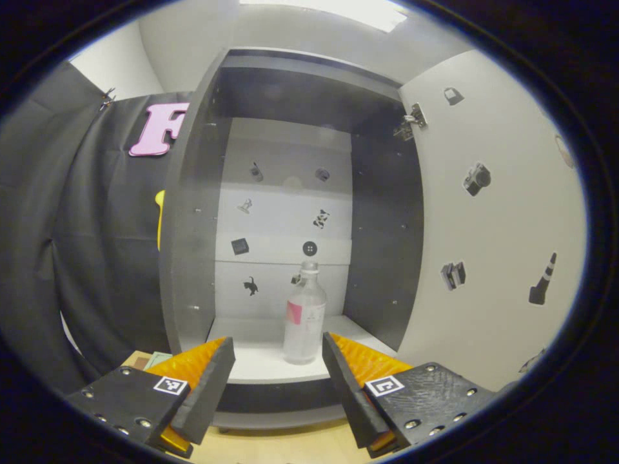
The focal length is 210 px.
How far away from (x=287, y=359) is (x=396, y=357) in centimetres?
21.0

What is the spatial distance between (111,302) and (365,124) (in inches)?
42.06

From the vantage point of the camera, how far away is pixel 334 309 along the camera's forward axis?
549 millimetres

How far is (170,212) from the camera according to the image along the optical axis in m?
0.171

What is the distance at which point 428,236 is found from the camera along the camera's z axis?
0.979ft

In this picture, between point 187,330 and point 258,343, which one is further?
point 258,343

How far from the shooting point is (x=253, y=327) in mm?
429

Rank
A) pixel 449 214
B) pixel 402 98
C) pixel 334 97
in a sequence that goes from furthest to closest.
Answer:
pixel 334 97, pixel 402 98, pixel 449 214

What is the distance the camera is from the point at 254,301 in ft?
1.579

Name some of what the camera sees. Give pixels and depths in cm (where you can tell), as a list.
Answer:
- white bottom shelf (255,367): 26.7 cm
- dark cabinet (190,258): 23.9 cm
- clear bottle (304,316)

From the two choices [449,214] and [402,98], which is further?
[402,98]

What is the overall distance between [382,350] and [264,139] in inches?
25.48

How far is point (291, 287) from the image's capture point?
20.09 inches

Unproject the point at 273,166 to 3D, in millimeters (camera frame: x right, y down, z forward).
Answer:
(-90, -197, 513)

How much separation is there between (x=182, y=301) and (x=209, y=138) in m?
0.277

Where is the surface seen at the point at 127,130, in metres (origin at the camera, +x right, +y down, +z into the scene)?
(-0.752, -0.516, 0.512)

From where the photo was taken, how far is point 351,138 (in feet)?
1.872

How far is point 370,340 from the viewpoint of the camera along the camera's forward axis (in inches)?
15.14
